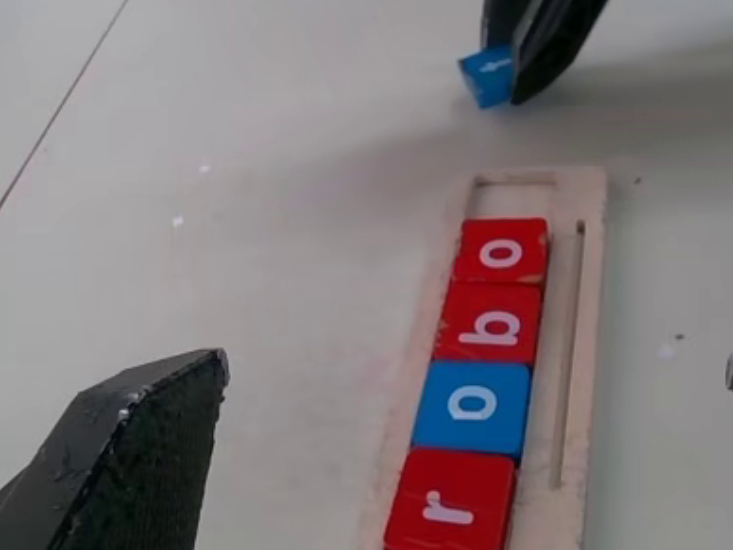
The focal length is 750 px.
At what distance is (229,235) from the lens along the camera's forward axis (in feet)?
0.99

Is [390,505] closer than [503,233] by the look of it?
Yes

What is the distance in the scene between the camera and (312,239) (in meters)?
0.29

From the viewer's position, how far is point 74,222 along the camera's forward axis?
0.33 meters

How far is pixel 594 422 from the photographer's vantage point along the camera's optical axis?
20.8cm

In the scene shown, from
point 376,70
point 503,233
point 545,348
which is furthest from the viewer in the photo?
point 376,70

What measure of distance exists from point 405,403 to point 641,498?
7.3cm

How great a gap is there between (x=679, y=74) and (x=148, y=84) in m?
0.27

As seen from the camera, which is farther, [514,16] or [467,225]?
[514,16]

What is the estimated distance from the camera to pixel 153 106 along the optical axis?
389mm

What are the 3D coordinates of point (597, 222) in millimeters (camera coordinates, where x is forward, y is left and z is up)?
(258, -81, 18)

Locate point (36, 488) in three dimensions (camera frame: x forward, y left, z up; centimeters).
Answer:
(6.7, 2.9, -1.9)

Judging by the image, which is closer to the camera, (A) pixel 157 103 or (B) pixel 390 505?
(B) pixel 390 505

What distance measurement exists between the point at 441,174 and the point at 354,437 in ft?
0.41

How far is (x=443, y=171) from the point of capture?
0.30m

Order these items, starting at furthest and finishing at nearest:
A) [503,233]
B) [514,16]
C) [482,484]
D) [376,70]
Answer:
1. [376,70]
2. [514,16]
3. [503,233]
4. [482,484]

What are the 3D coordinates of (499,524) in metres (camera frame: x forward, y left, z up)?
(0.185, -0.034, -0.064)

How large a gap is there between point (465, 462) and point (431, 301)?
0.217ft

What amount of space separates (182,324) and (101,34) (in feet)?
0.88

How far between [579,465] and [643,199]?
0.12 metres

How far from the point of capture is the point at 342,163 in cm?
32.0

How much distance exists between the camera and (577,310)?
235mm

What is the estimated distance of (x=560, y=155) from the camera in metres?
0.29
